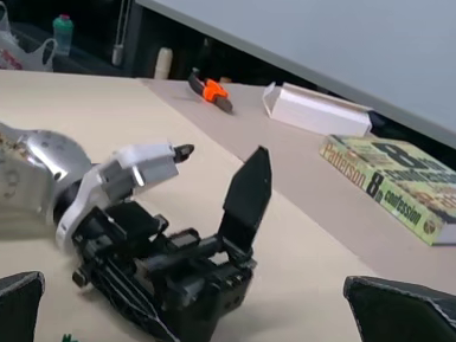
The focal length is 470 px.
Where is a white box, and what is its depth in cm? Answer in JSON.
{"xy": [321, 114], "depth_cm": 78.9}
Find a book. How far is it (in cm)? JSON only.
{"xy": [447, 210], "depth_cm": 55.3}
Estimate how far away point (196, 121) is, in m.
0.720
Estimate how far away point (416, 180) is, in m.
0.616
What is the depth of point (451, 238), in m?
0.539
